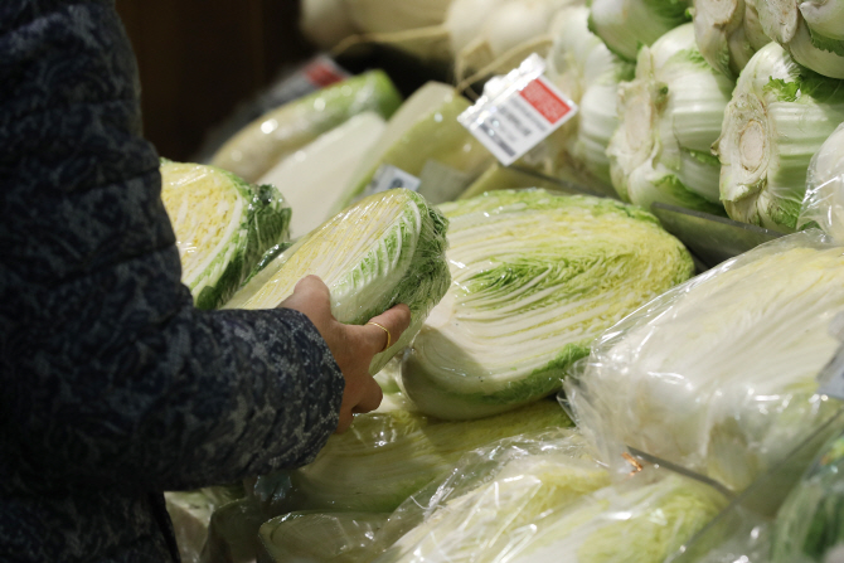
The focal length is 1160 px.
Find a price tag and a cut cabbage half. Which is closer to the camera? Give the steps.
Price tag: pixel (518, 111), depth ≈ 119.2 cm
Cut cabbage half: pixel (533, 296), depth ≈ 95.2 cm
Depths: 95.2 < 119.2
Closer: cut cabbage half
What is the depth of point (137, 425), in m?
0.675
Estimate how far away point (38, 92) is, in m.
0.651
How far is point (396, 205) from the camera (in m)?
0.885
